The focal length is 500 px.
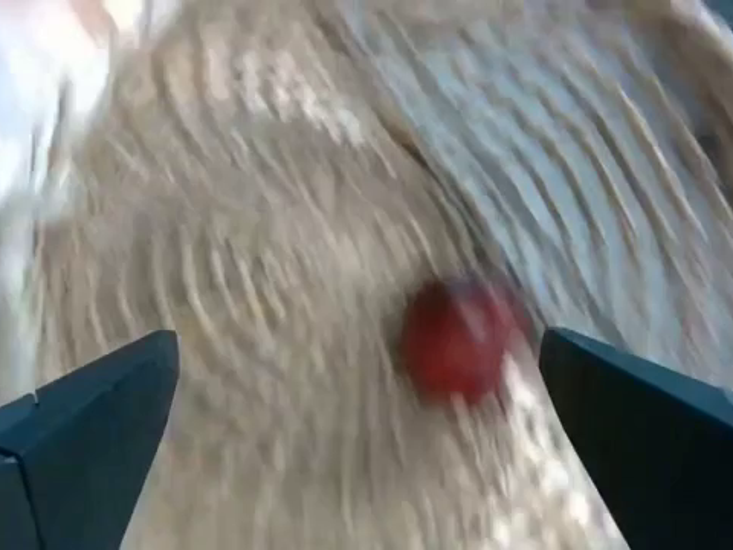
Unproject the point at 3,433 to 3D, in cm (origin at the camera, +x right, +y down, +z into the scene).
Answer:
(-4.6, 2.0, 5.9)

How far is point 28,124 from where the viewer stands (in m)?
0.331

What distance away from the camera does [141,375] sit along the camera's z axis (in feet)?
0.276

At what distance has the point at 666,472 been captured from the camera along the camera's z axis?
8.0 cm

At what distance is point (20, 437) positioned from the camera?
0.059 metres

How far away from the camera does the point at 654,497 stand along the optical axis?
0.083 meters

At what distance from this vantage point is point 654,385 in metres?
0.083

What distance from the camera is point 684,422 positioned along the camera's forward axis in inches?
3.01

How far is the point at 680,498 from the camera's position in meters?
0.078

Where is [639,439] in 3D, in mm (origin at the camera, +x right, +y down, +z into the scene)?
(45, 27, 85)

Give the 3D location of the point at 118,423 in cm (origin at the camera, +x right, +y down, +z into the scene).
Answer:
(-4.0, 2.4, 7.7)

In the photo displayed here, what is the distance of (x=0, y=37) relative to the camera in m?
0.352
